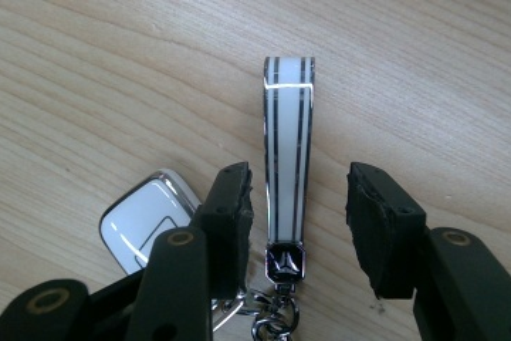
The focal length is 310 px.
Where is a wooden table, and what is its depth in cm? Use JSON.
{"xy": [471, 85], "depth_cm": 12.0}
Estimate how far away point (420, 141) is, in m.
0.12
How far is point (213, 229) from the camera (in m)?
0.07
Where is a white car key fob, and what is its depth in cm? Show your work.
Location: (141, 219)
Edge pixels: (110, 253), (183, 181)
Span in the image = √((183 - 110)² + (253 - 181)²) = 103 px
Actual span ≈ 4.1 cm
Distance from the camera = focal length · actual span / span in the image = 310 · 4.1 / 103 = 12.3 cm
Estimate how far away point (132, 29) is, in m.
0.13
